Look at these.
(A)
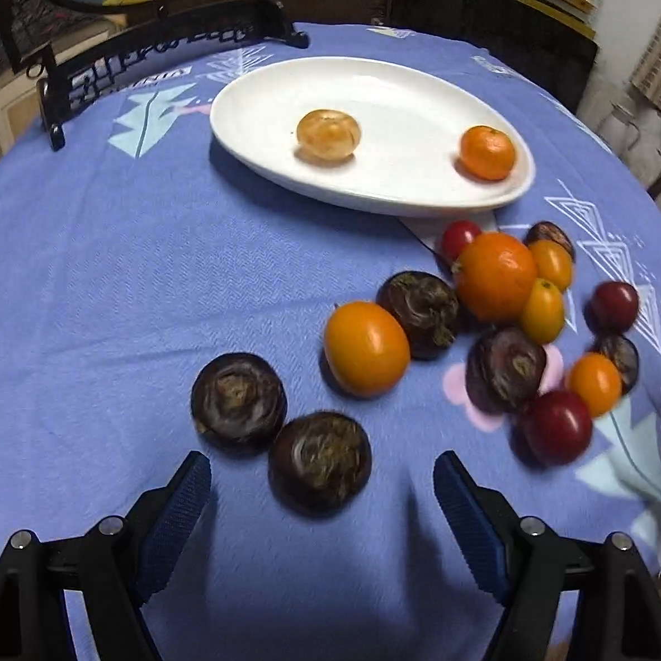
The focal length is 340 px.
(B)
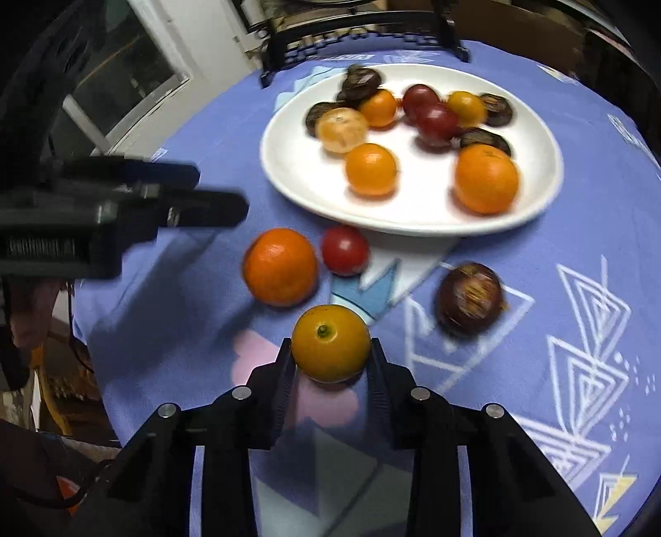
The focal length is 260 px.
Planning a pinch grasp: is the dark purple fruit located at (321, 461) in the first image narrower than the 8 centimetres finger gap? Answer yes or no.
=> Yes
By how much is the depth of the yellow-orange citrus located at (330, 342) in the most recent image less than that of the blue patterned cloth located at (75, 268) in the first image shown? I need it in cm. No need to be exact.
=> 8 centimetres
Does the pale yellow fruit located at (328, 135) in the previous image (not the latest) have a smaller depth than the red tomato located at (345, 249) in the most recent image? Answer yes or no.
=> No
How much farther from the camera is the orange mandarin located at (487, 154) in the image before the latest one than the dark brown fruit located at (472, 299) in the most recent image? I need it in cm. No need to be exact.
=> 8 centimetres
